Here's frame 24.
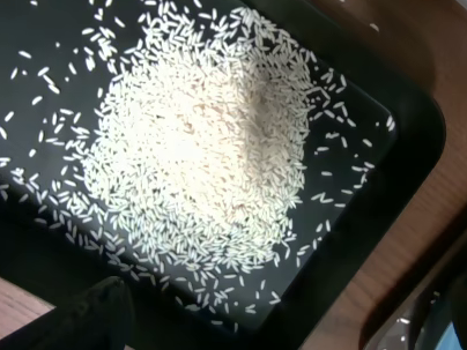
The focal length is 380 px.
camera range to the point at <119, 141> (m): 0.217
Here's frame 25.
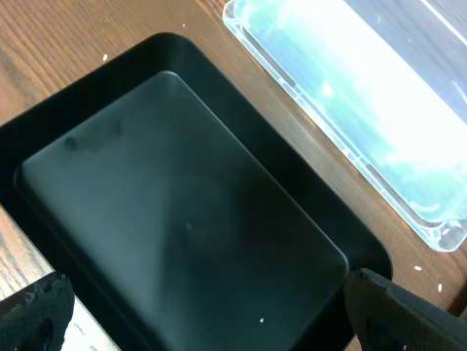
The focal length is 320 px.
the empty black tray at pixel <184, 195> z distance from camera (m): 0.259
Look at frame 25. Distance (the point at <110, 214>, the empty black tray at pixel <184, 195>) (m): 0.060
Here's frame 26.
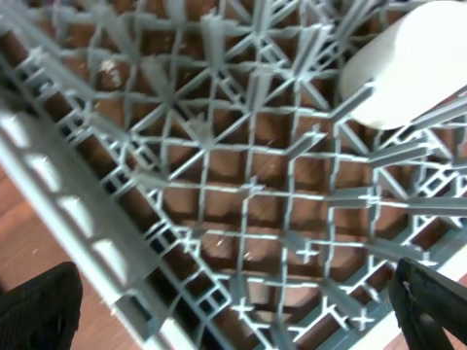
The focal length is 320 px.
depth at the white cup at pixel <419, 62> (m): 0.193
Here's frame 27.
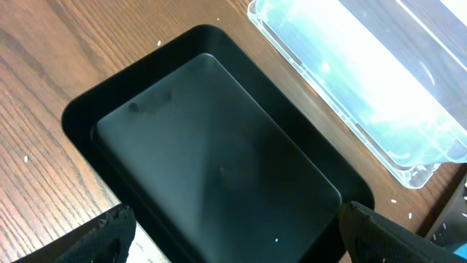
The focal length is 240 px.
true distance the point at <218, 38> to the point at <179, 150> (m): 0.132
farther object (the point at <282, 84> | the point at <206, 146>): point at <282, 84>
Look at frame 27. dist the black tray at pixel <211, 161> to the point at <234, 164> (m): 0.025
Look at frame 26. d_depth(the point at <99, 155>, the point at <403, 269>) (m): 0.199
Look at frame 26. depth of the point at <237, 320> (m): 0.276
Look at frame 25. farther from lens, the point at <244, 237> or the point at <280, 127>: point at <280, 127>
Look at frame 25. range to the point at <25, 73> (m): 0.253
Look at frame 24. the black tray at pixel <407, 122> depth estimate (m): 0.201
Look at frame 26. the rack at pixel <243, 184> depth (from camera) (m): 0.283
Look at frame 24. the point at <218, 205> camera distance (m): 0.220
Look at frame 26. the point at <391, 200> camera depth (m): 0.283
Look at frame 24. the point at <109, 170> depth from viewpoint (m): 0.221
